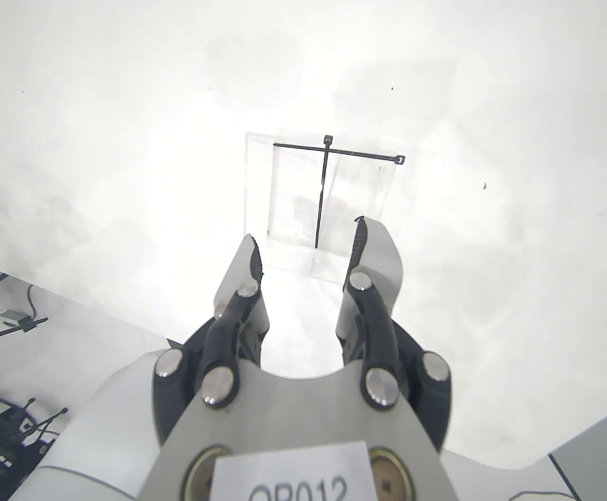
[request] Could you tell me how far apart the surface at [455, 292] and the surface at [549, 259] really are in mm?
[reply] 64 mm
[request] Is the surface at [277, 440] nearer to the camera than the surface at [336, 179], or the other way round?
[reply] the surface at [277, 440]
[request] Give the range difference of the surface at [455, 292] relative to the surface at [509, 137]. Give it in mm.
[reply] 44 mm
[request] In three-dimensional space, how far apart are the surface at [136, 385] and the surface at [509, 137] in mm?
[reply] 651 mm
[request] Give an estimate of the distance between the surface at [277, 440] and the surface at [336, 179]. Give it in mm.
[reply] 155 mm
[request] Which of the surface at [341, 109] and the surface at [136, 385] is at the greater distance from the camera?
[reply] the surface at [136, 385]
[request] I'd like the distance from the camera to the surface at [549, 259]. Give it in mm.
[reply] 158 mm
